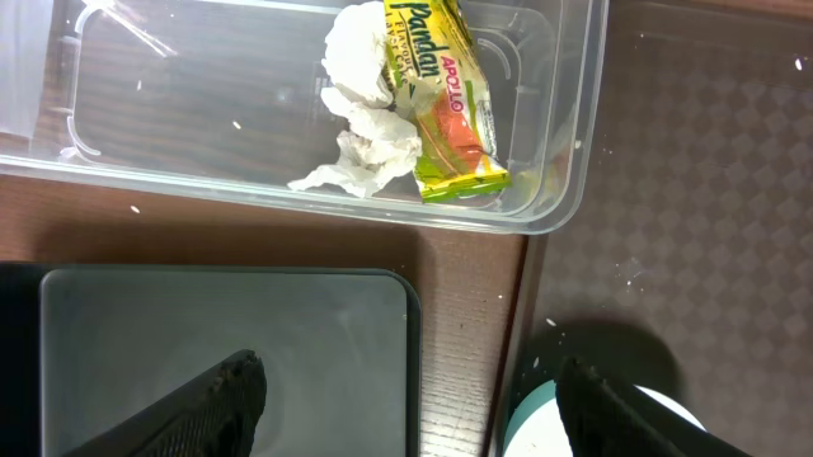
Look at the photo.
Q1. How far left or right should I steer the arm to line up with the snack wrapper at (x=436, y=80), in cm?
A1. 1.6 to the right

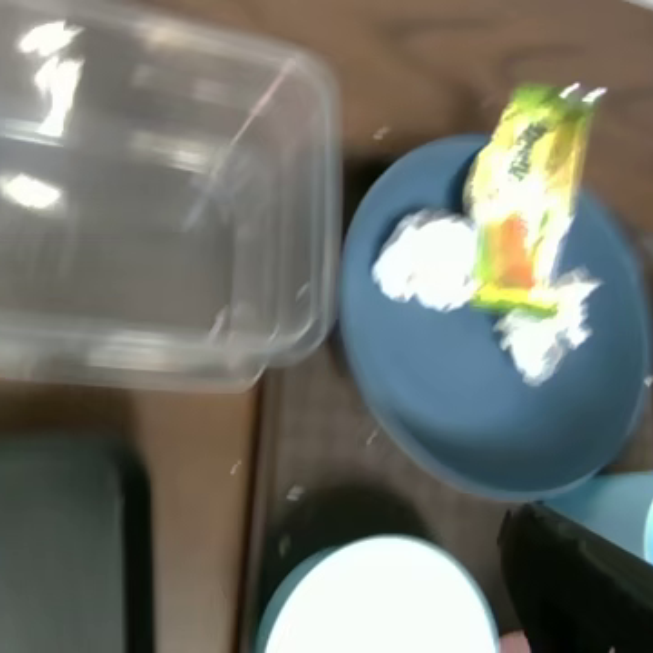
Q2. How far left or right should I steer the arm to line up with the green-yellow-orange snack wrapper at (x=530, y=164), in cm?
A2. 16.4 to the right

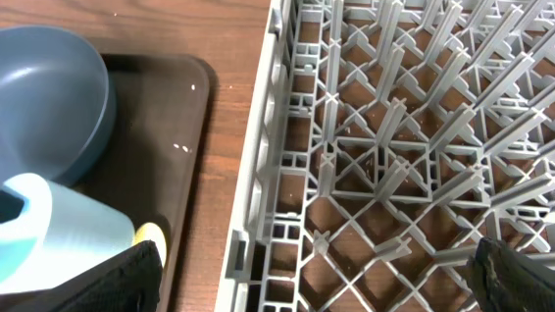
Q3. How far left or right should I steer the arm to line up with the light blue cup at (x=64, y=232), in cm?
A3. 16.9 to the left

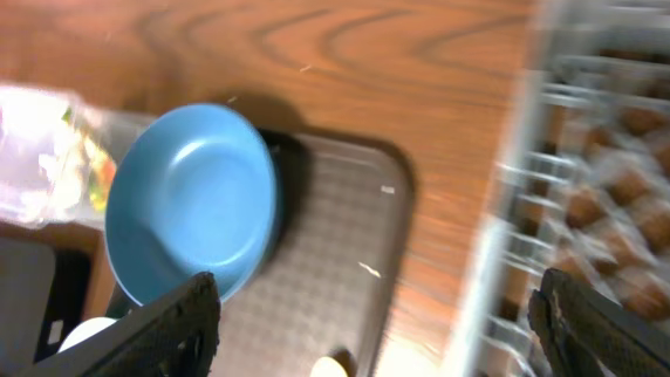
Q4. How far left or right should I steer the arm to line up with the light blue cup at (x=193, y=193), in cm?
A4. 19.7 to the left

